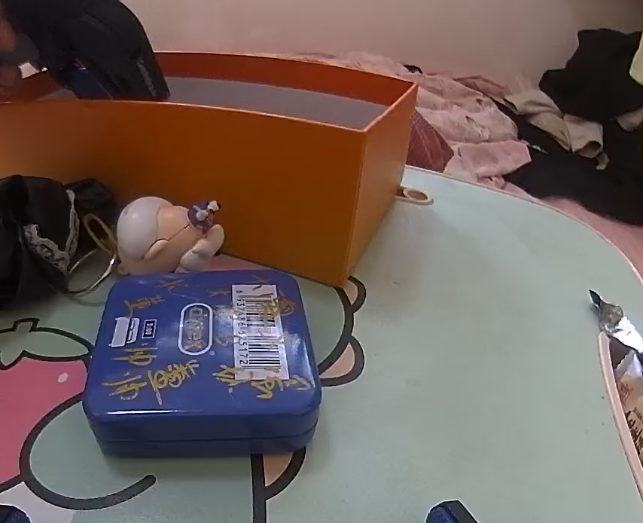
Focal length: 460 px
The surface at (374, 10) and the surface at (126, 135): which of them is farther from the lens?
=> the surface at (374, 10)
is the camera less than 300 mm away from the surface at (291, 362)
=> yes
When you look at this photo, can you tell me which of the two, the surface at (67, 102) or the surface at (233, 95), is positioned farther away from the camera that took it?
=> the surface at (233, 95)
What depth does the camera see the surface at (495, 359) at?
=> 170 mm
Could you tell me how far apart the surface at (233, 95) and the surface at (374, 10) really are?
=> 1189 mm
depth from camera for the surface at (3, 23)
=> 143 mm
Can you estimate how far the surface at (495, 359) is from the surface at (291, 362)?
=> 89 mm
